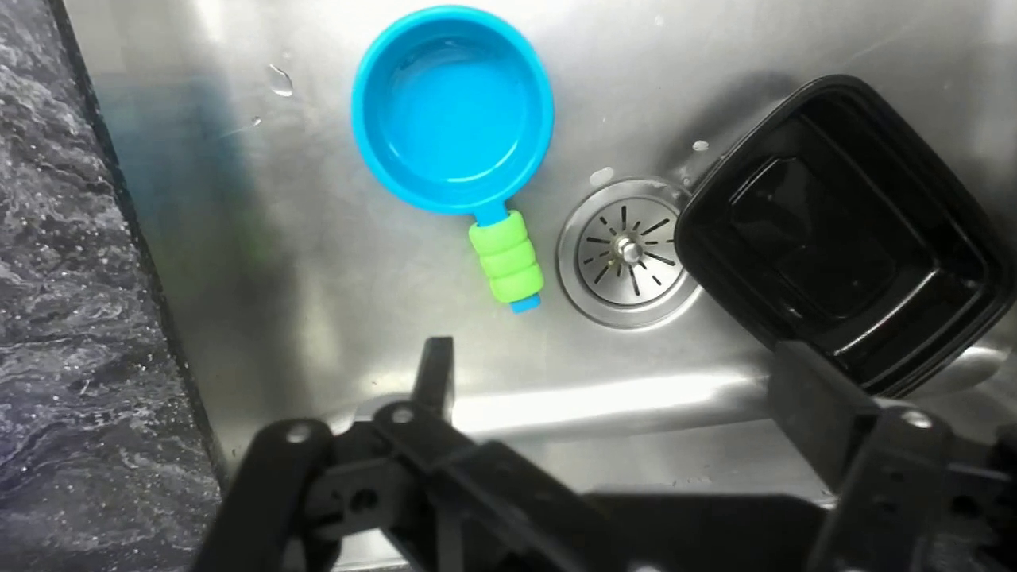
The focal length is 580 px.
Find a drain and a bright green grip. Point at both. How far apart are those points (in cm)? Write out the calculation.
Drain: pixel (626, 280), depth ~ 42.8 cm
Bright green grip: pixel (503, 245), depth ~ 37.1 cm
Gap across the image ~ 9.3 cm
Depth gap = 42.8 - 37.1 = 5.7 cm
Total distance = sqrt(gap across the image**2 + depth gap**2) = sqrt(9.3**2 + 5.7**2) = 10.9 cm
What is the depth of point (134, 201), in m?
0.266
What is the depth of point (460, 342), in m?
0.439
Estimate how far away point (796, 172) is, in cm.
39.5
